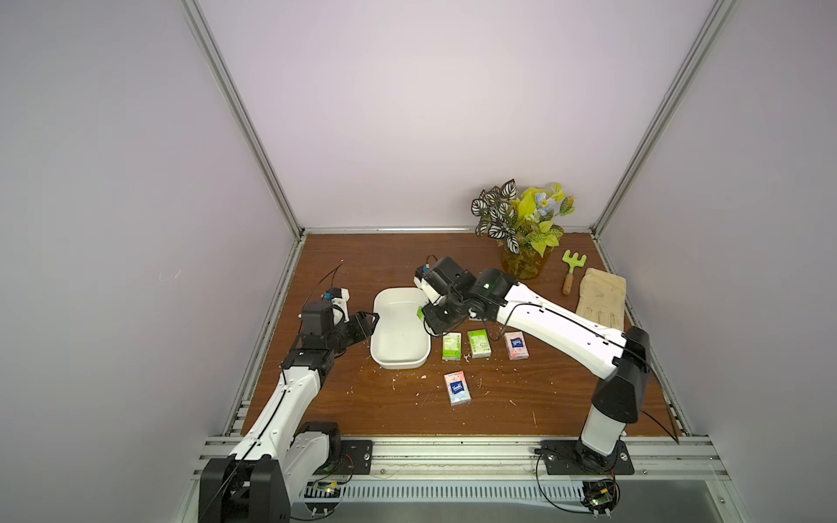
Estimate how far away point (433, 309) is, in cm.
67.4
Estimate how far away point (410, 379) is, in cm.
87.2
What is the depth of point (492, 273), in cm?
54.9
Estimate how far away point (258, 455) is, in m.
0.42
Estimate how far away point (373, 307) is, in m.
0.95
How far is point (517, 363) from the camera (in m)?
0.89
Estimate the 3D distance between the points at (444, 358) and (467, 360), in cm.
6.9
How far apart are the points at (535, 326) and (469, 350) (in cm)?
46.5
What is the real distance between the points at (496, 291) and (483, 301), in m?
0.03
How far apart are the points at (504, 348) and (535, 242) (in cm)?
32.1
